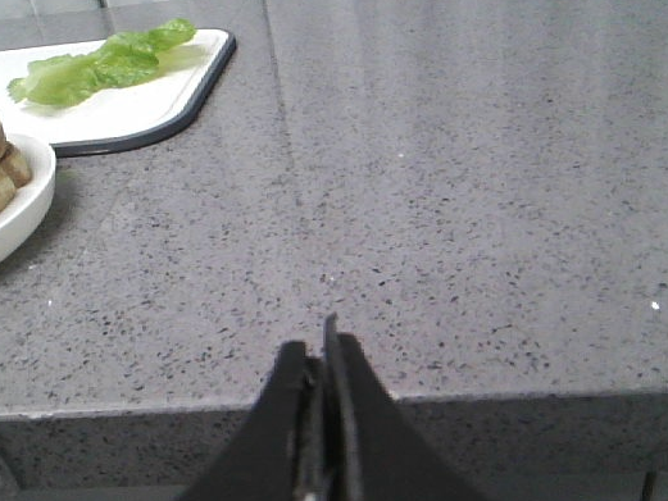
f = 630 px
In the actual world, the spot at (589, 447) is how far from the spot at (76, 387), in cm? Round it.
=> It's about 17 centimetres.
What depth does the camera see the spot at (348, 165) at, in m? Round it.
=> 0.33 metres.
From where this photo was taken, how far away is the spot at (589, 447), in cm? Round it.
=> Close to 20 centimetres.
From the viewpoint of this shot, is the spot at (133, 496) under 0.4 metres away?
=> Yes
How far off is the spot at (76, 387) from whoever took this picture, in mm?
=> 215 millimetres.
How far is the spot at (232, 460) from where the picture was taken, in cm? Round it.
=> It's 8 centimetres away.
